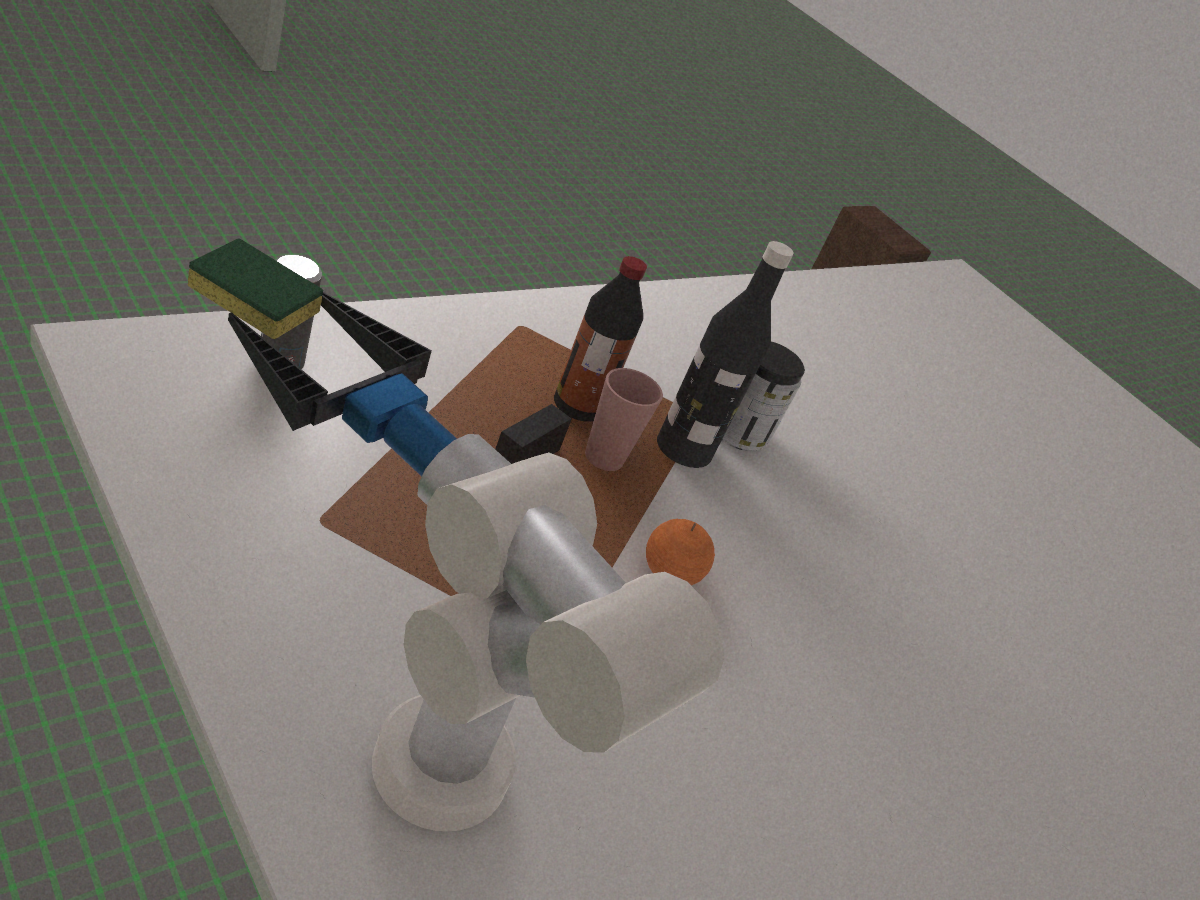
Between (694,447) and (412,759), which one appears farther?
(694,447)

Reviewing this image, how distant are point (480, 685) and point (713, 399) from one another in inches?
24.75

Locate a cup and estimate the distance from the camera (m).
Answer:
(621, 417), 1.265 m

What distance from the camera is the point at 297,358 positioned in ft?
4.121

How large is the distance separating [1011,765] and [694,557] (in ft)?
1.318

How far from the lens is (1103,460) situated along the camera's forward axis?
1.756 m

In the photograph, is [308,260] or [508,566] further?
[308,260]

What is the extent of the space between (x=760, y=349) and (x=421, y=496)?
56.0 centimetres

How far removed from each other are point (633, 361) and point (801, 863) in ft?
2.453

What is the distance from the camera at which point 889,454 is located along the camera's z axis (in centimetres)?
156.1

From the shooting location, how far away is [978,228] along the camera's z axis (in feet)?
15.239

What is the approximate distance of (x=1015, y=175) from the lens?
17.671ft

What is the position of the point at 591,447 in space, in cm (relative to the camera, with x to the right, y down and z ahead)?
(-1.0, -0.3, 131.6)

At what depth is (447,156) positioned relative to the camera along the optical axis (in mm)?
3556

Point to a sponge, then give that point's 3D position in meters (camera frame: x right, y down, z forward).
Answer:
[255, 288], at (-0.293, -0.137, 0.934)

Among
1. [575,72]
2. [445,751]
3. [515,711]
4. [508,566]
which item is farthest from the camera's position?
[575,72]

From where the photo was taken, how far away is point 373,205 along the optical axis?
3.165 metres

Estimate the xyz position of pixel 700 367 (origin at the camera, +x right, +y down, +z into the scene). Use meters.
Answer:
(0.120, -0.098, 1.311)

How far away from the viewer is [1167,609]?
4.884 ft
